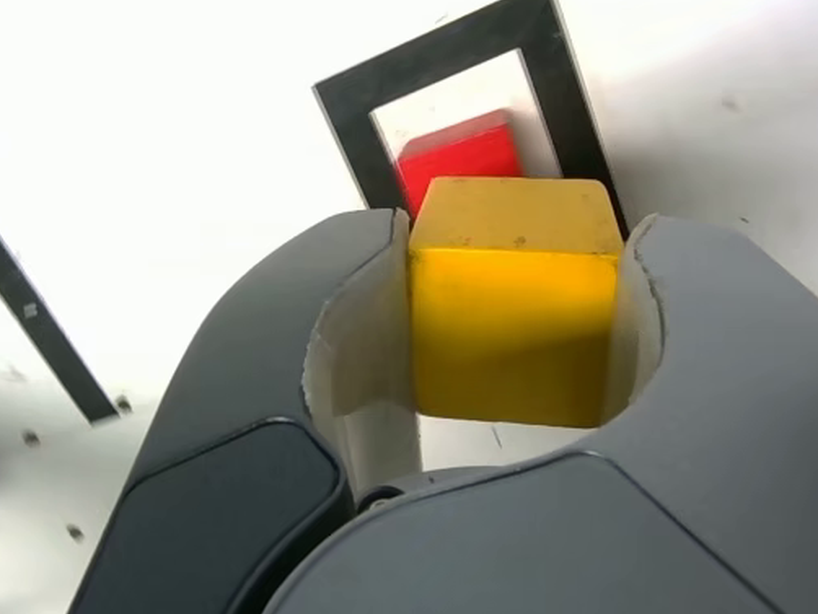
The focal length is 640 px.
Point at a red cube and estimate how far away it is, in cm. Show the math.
Position in the image: (458, 158)
Opposite edges: (400, 183), (516, 138)
Apparent span = sqrt((516 - 400)^2 + (183 - 138)^2) = 124 px
Actual span ≈ 4.3 cm
Depth = focal length * actual span / apparent span = 640 * 4.3 / 124 = 22.2 cm
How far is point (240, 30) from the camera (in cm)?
24.8
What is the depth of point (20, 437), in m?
0.345
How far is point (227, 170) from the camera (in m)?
0.271
